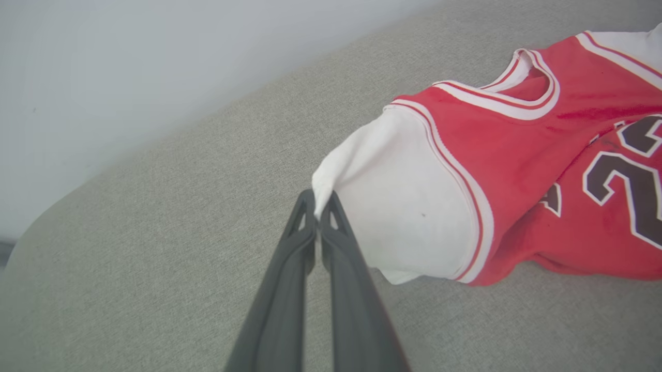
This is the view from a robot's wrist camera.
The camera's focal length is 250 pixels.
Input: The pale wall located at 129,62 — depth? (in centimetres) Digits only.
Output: 39.3
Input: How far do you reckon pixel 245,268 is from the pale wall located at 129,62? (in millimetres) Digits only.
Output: 400
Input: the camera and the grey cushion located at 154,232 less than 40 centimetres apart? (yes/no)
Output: yes
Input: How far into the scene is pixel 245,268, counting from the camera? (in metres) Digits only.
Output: 0.224
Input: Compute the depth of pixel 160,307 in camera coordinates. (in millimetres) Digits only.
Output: 222
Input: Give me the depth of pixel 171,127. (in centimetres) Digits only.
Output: 50.1
